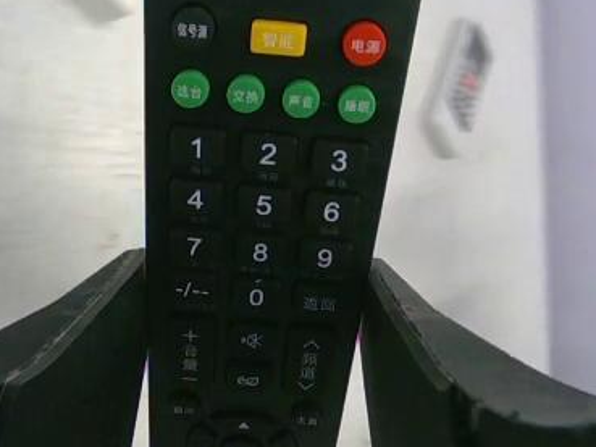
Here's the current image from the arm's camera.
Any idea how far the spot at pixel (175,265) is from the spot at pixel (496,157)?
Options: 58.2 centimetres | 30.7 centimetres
58.2 centimetres
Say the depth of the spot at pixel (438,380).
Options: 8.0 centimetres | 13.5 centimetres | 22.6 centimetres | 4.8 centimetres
8.0 centimetres
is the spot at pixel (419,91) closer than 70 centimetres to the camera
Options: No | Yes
Yes
